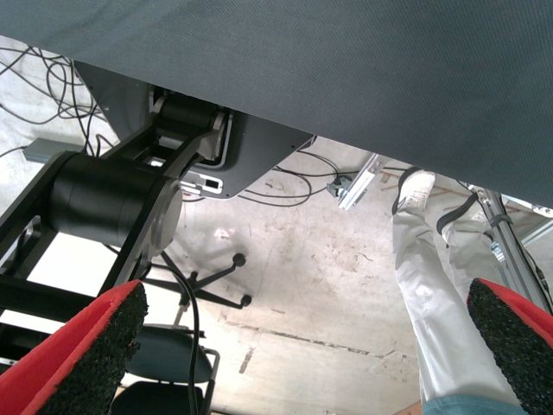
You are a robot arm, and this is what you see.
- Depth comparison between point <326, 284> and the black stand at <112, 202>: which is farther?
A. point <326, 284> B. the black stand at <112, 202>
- A
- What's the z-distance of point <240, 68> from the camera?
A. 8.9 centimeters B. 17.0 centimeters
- B
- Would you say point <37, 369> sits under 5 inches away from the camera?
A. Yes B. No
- A
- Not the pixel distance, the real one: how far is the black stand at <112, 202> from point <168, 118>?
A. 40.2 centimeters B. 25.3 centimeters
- A
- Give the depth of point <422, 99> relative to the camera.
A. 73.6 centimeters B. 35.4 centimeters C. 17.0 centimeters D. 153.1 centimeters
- C
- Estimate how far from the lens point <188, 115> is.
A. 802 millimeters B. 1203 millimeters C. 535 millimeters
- A
